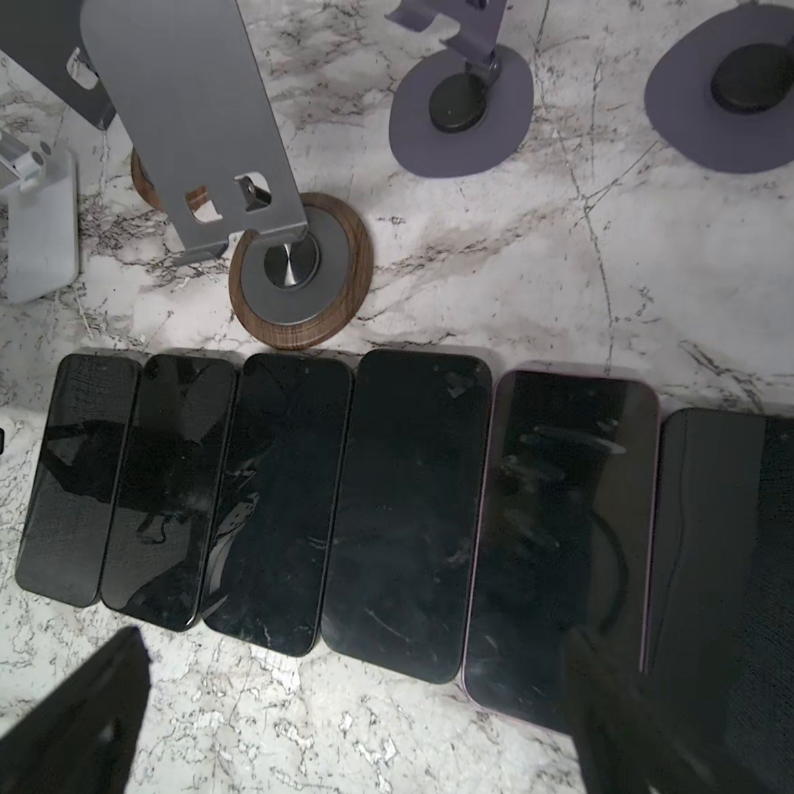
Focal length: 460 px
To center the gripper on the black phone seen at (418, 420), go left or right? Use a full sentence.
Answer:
For alignment with the black phone seen at (418, 420), the direction of travel is right.
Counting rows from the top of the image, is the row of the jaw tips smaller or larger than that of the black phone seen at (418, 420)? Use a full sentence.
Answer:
The row number is larger for the jaw tips.
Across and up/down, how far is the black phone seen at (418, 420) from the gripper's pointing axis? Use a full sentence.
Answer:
The alignment correction needed for the black phone seen at (418, 420) in the end effector's frame is 3.7 cm right and 2.9 cm down.
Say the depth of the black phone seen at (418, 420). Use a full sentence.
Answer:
From the viewpoint of this photo, the black phone seen at (418, 420) is 23.4 cm away.
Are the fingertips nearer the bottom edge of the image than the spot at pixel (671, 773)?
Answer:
No.
